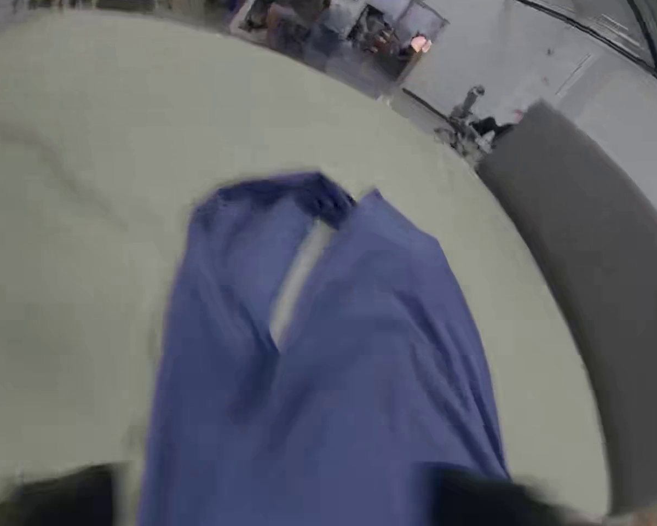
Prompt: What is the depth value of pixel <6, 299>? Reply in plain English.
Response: Depth: 0.141m.

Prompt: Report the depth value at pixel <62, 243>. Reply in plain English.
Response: Its depth is about 0.192m.

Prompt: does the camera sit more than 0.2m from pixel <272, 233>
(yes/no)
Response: Yes.

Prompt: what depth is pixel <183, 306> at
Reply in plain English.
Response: Roughly 0.220m from the viewpoint.

